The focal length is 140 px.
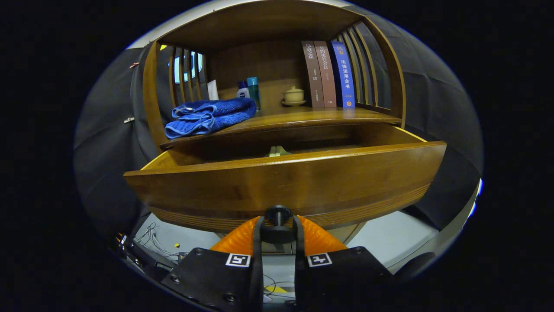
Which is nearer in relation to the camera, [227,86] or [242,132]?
[242,132]

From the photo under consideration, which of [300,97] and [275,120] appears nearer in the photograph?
[275,120]

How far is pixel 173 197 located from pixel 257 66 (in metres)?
0.561

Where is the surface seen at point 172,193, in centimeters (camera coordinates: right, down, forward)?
(-13.7, 4.7, 13.8)

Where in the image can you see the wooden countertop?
(303, 116)

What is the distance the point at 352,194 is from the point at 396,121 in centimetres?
22.6

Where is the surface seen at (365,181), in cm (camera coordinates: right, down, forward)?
(8.7, 2.3, 12.5)

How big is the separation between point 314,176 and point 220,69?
1.993 feet

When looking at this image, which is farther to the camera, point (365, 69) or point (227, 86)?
point (227, 86)

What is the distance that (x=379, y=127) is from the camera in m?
0.258

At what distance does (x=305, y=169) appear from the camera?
0.120 metres

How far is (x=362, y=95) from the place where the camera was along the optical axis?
1.059 ft

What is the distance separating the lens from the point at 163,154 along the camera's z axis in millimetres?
226

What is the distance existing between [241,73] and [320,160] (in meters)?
0.550

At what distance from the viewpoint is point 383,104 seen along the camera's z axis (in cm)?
26.8

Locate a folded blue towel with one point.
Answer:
(209, 116)

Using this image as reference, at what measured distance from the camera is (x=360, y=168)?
119 millimetres

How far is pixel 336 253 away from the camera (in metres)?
0.063

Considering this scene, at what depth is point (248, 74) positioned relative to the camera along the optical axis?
1.466ft
